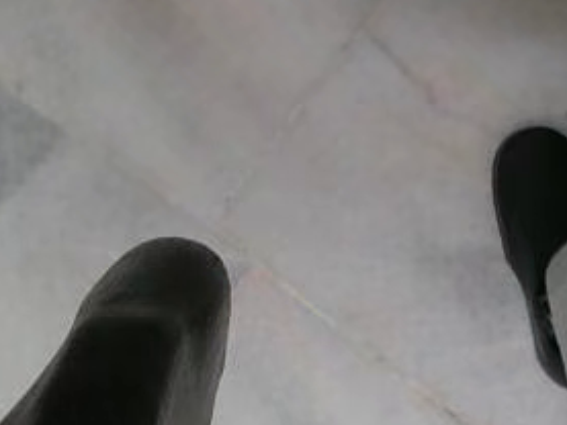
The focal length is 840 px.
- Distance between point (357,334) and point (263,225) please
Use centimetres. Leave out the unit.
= 11.0
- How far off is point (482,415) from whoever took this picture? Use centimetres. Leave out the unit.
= 63.3
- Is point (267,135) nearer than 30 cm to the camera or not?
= no
